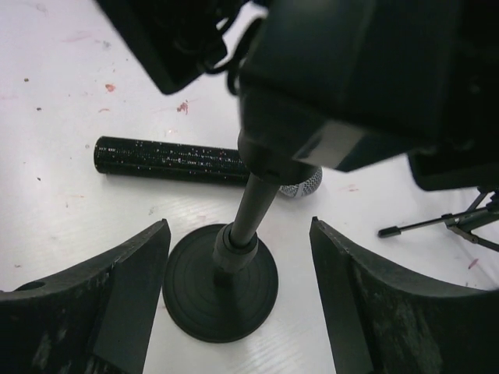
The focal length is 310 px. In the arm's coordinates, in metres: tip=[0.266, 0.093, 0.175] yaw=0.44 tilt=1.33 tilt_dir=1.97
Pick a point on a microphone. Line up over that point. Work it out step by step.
Microphone: at (118, 156)
Going straight down, the gripper lands at: (239, 229)
Offset right in the picture ~ -0.104 m
Offset up in the picture ~ 0.113 m
Picture right, in the arm's axes = (cos(yaw), sin(yaw)) = (cos(0.44), sin(0.44)) = (0.905, 0.426)
Picture up, in the arm's axes = (-sin(yaw), cos(yaw)) = (-0.426, 0.905)
Move = offset right * picture right + offset up * picture up = -0.104 * (0.905, 0.426) + 0.113 * (-0.426, 0.905) = (-0.142, 0.058) m
New position = tip + move = (0.266, 0.093) + (-0.142, 0.058) = (0.124, 0.151) m
Distance to move = sqrt((-0.142)**2 + 0.058**2) = 0.153 m
Lined up before the move (within 0.02 m)? 0.153 >= 0.02, so no
